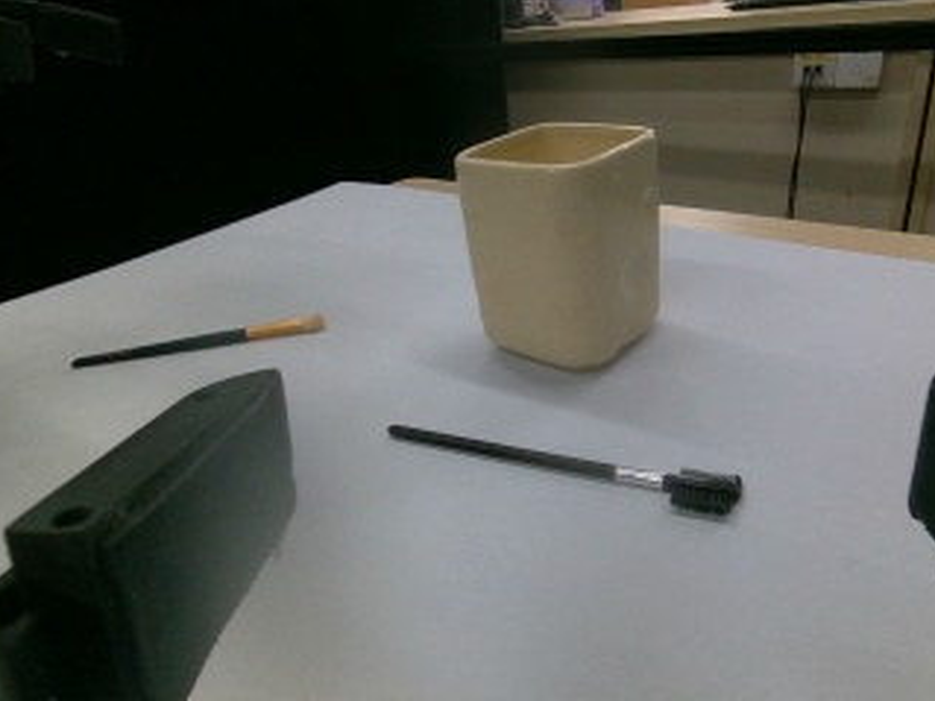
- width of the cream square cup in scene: 9.7 centimeters
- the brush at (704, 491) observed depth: 24.5 centimeters
